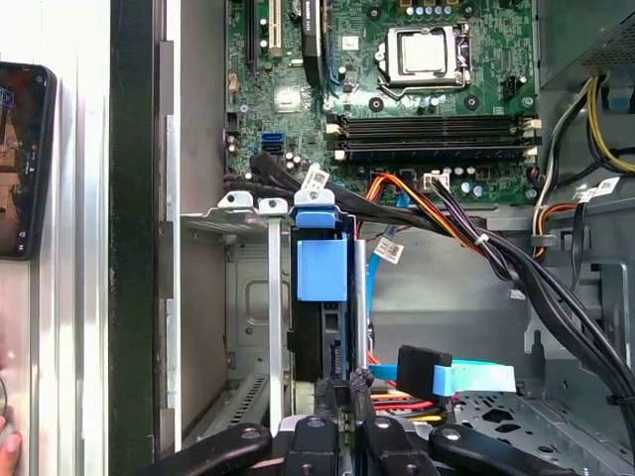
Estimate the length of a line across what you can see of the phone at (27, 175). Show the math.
Actual span ≈ 16.4 cm
Endpoints: (27, 64), (27, 259)
Apparent span = 259 - 64 = 195 px
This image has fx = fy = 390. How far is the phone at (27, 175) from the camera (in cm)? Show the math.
Depth = focal length × actual span / apparent span = 390 × 16.4 / 195 = 32.8 cm
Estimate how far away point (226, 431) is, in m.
0.106
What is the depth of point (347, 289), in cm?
17.5
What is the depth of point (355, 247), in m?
0.178
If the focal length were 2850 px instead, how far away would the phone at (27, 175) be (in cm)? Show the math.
Depth = focal length × actual span / apparent span = 2850 × 16.4 / 195 = 239.7 cm
